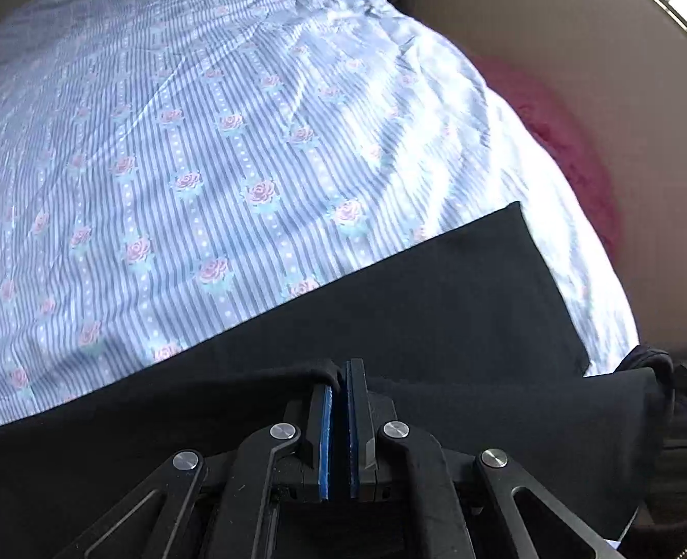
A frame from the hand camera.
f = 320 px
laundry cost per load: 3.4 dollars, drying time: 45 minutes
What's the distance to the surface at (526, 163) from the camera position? 0.311 meters.
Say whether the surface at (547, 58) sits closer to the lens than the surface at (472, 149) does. No.
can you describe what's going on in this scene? a black gripper is pinching some dark fabric that's partly spread over a bed. the bed has a pale blue striped sheet with pink roses on it. there's a plain brownish wall or floor area and something dark pink off to the right.
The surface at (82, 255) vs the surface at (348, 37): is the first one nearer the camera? Yes.
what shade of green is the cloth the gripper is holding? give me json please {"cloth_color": "black", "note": "the cloth isn't green"}
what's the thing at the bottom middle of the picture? it's a black two-fingered gripper with silver screws.
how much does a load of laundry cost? a load of laundry costs 3.4 dollars.
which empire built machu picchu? machu picchu was built by the inca empire.
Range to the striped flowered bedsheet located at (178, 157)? 0.227 meters.
